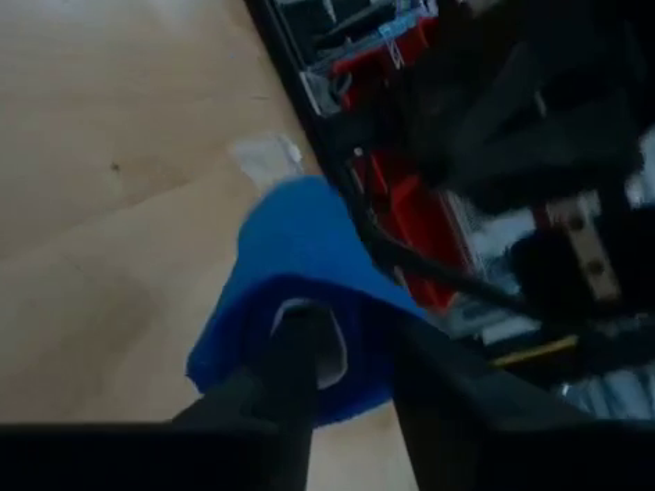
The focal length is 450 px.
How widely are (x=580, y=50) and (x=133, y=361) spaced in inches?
6.86

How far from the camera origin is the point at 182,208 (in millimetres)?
188

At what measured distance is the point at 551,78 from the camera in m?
0.154

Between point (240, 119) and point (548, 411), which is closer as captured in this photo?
point (548, 411)

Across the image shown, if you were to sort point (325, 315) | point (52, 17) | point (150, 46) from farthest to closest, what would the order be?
point (150, 46) > point (52, 17) > point (325, 315)

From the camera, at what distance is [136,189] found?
164mm

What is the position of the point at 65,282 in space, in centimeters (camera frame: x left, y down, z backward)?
(7.3, 1.0, -12.1)

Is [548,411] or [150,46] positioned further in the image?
[150,46]

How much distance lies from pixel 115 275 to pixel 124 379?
0.108 ft

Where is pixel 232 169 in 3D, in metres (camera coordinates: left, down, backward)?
(0.053, -0.042, -0.247)

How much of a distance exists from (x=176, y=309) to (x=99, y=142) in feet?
0.214

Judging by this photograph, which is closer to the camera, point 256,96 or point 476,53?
point 476,53

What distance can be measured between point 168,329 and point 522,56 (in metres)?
0.154

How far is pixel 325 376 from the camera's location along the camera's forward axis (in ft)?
0.323

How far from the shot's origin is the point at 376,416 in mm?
325

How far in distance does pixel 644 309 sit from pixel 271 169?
0.224 m

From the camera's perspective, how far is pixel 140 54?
0.201 m

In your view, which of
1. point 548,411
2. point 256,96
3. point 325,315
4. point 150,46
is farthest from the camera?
point 256,96

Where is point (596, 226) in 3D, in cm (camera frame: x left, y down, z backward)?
(-11.1, -0.8, -18.9)

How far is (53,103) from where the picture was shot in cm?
14.1

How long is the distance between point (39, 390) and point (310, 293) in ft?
0.228

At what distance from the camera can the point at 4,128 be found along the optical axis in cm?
12.0

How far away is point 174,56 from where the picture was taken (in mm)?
233
